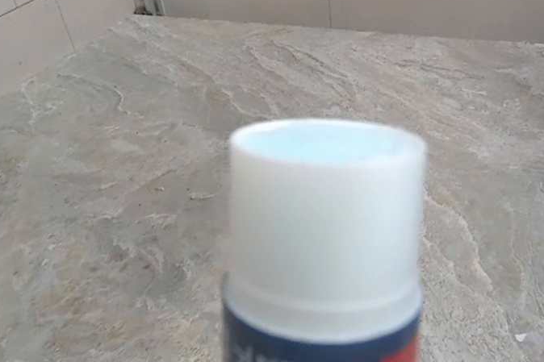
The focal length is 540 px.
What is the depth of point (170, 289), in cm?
38.0
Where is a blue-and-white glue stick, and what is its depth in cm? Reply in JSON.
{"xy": [323, 297], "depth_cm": 5.9}
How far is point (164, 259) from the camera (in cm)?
40.6
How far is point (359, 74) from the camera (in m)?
0.599
